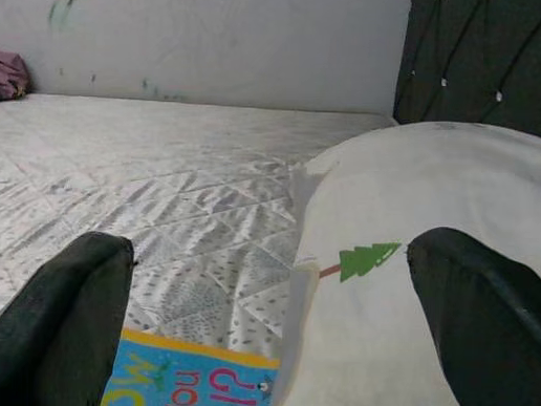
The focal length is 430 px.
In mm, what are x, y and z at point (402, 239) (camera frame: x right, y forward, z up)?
(92, 303, -26)

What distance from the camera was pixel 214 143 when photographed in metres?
1.021

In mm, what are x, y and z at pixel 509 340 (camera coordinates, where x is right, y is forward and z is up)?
(38, 70, -22)

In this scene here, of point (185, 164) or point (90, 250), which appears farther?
point (185, 164)

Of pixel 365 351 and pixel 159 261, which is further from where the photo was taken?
pixel 159 261

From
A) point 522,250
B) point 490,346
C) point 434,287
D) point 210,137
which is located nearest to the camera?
point 490,346

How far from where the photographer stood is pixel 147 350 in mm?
379

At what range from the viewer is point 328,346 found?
0.248m

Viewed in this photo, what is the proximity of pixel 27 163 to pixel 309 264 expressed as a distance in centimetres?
71.1

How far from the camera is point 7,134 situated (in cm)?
100.2

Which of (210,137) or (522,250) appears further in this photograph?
(210,137)

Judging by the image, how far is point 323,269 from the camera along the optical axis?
1.052 ft

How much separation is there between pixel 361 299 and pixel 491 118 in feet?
1.920

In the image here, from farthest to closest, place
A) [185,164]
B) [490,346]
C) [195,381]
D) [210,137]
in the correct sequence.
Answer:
1. [210,137]
2. [185,164]
3. [195,381]
4. [490,346]

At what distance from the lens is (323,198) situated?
0.431 m

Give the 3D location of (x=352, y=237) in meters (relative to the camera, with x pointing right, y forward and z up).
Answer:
(0.064, 0.336, -0.027)

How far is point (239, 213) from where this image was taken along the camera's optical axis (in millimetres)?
670

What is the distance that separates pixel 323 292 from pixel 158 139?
2.725 ft

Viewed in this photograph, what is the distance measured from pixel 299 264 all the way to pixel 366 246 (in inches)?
2.90

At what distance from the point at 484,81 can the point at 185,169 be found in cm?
56.4

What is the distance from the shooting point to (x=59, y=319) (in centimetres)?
6.2

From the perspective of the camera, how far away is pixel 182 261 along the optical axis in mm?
527

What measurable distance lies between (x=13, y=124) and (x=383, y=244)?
3.692 ft
